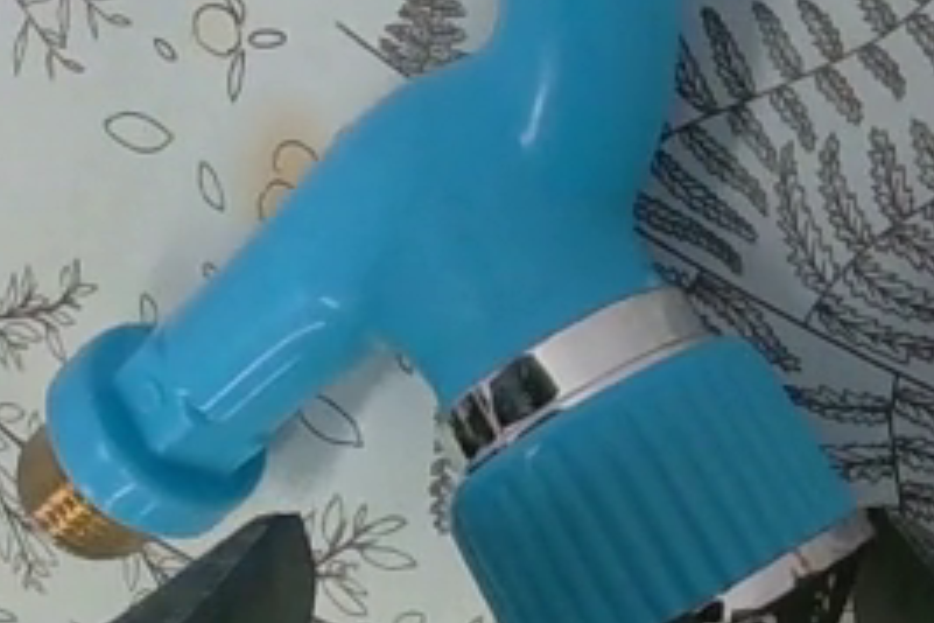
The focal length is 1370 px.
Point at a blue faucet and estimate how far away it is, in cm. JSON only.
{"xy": [505, 320], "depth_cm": 13.3}
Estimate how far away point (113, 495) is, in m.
0.158
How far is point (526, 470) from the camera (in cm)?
12.8
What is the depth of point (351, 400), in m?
0.176
